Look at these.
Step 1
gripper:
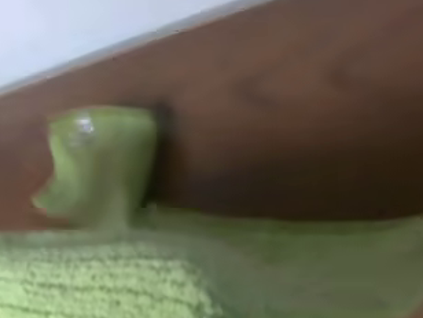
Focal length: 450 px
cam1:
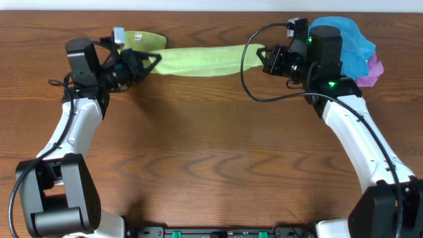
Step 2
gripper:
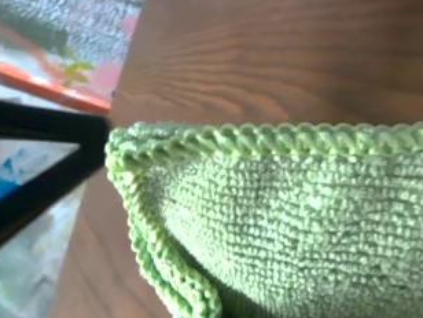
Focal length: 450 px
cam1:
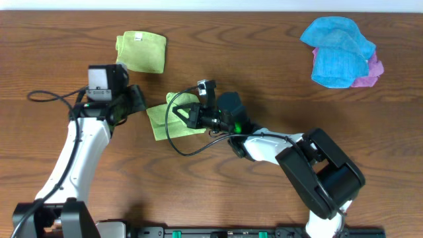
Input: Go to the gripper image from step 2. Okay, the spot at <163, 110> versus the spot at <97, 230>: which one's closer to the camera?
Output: The spot at <163, 110>
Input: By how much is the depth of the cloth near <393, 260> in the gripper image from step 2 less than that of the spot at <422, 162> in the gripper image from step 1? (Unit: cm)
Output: 21.8 cm
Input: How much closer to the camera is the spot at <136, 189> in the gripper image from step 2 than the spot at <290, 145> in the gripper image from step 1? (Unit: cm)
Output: 28.0 cm
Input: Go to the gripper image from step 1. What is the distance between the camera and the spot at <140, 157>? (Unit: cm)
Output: 45.1 cm
